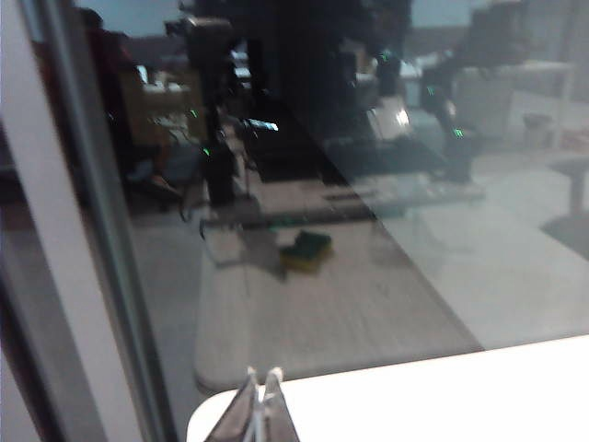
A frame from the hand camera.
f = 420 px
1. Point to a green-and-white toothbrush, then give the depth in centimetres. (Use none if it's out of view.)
none
